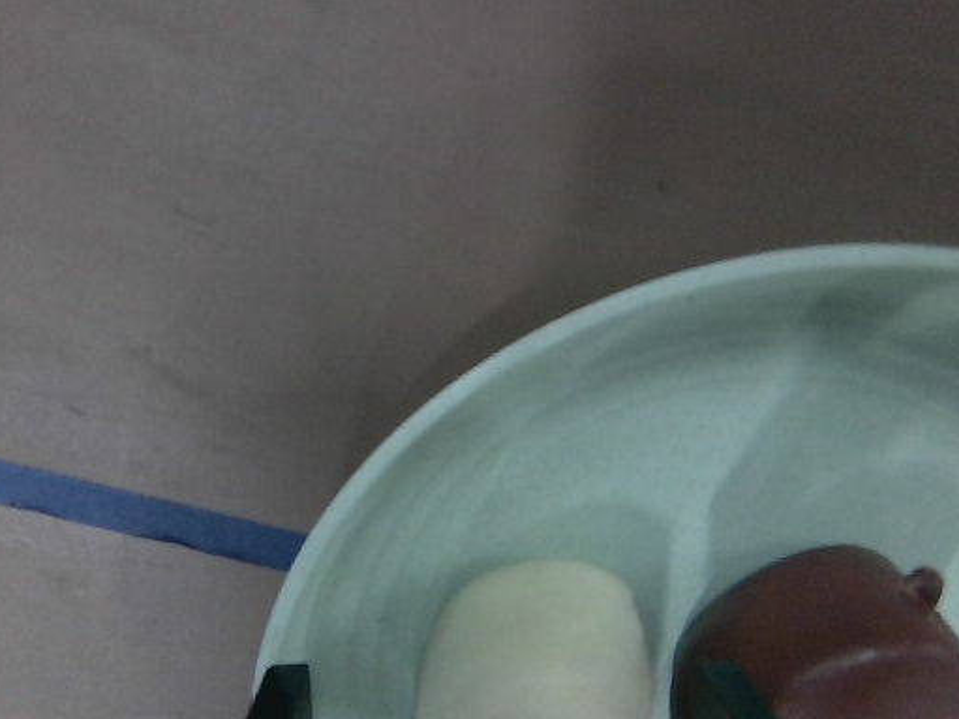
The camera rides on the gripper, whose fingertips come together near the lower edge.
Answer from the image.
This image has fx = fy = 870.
Operator: I need the offset from my fingertips to the plate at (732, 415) along my own left/right, up/down and forward/back axes. Measure in m.
Robot: 0.044 m right, 0.052 m up, 0.008 m forward
